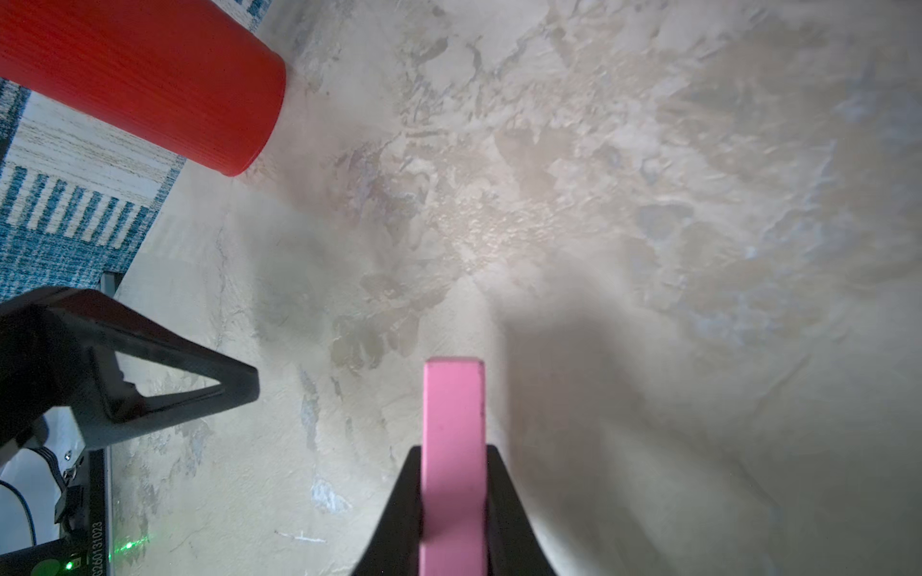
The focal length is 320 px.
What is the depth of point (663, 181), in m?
0.104
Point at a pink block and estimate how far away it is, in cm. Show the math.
Pixel: (453, 545)
Endpoints: (421, 467), (486, 467)
Size in pixels = 486 - 421 = 65 px
Physical size: about 1.5 cm
Distance = focal length * physical size / size in pixels = 320 * 1.5 / 65 = 7.4 cm
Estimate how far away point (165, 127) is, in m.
0.221
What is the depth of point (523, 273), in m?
0.123
